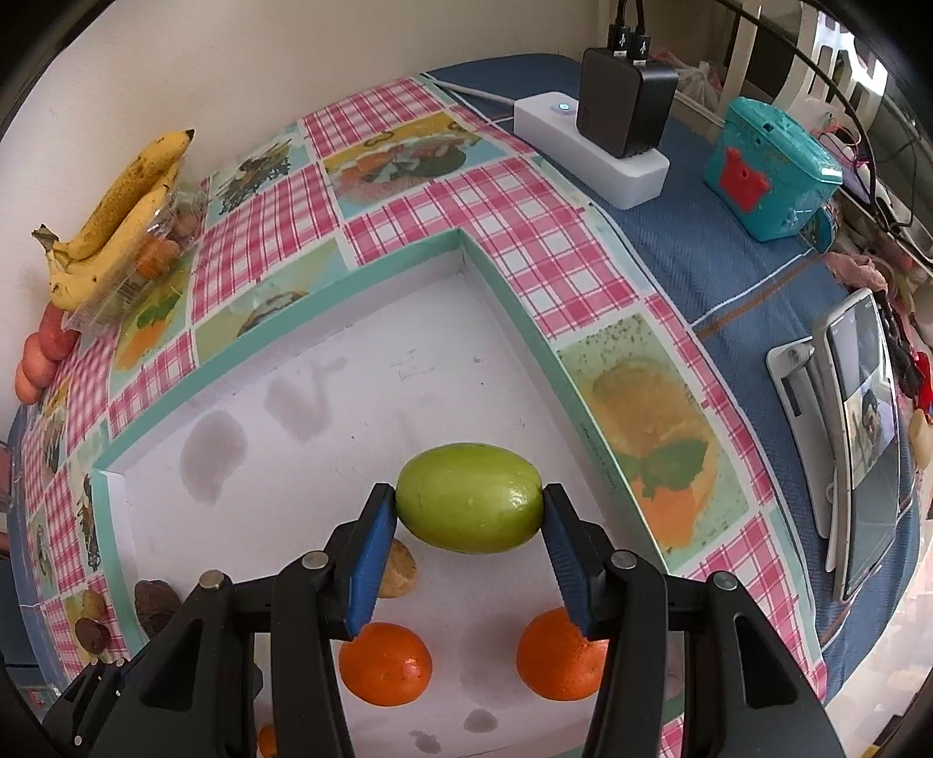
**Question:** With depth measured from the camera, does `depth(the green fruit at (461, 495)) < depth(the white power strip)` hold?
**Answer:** Yes.

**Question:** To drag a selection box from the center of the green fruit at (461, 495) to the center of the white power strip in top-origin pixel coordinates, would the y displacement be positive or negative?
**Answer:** Negative.

